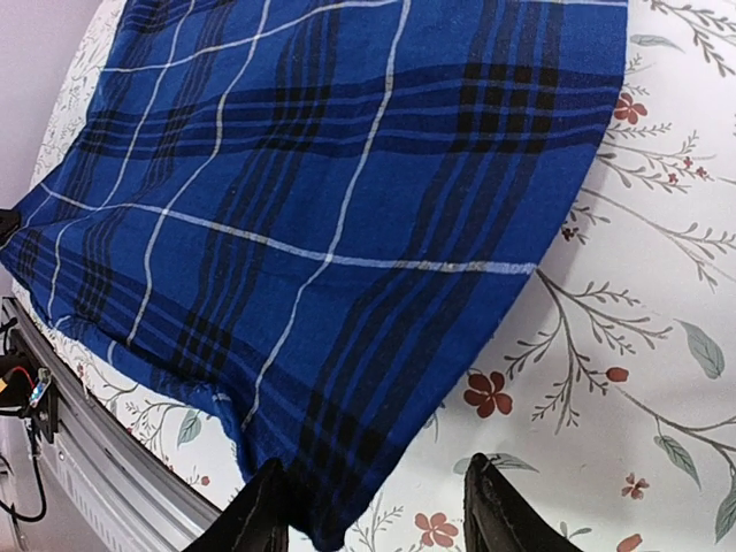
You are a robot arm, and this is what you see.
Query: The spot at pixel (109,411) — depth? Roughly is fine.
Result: 24 centimetres
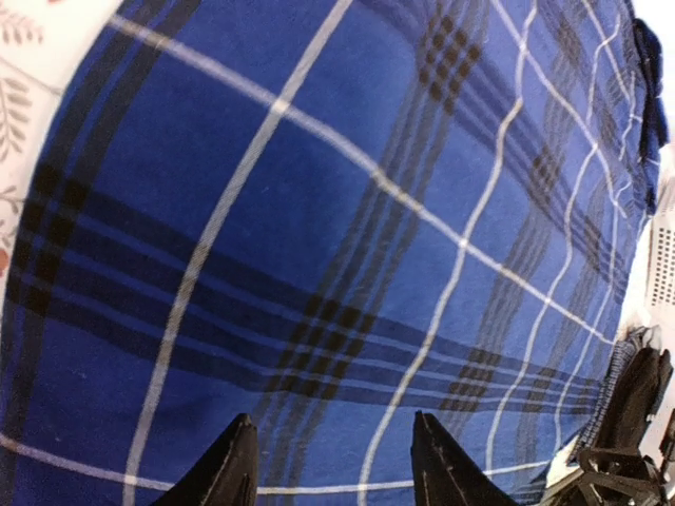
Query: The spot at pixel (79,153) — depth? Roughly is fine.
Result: 8 centimetres
